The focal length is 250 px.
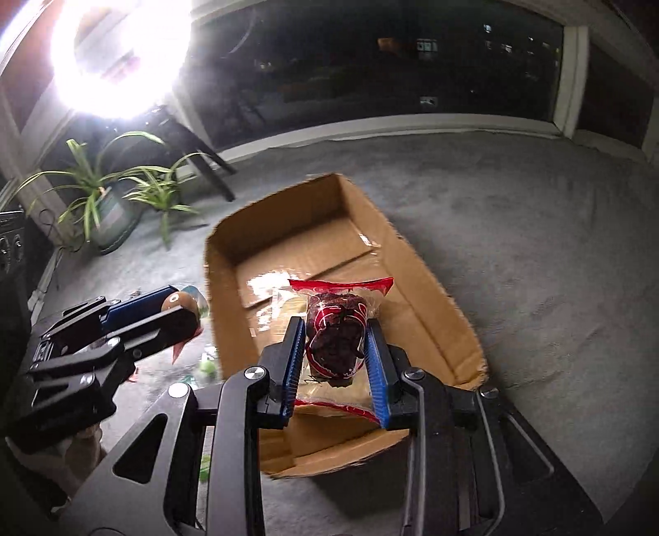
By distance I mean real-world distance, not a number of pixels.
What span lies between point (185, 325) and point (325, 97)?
0.467 meters

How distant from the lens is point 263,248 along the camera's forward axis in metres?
0.306

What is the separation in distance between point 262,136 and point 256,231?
295 millimetres

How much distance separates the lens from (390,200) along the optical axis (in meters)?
0.324

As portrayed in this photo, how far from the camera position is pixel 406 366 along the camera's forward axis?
8.5 centimetres

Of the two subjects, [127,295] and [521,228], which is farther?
[127,295]

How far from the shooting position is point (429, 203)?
30.9cm

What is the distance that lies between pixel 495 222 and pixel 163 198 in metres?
0.488

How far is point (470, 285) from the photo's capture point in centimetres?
23.2

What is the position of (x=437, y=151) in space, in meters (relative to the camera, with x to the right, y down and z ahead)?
(0.183, -0.186, 0.379)

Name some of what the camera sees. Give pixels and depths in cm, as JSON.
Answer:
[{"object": "open cardboard box", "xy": [424, 289], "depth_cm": 19.2}, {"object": "grey carpet", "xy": [536, 231], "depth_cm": 24.9}]

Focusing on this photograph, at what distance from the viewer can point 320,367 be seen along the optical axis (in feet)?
0.365

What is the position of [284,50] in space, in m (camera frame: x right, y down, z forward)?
(-0.082, -0.375, 0.333)

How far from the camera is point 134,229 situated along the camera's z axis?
0.433 metres

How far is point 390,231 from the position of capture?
217 millimetres

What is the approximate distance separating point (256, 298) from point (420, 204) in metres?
0.231

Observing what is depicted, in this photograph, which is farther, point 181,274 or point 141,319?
point 181,274

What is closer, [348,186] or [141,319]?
[141,319]
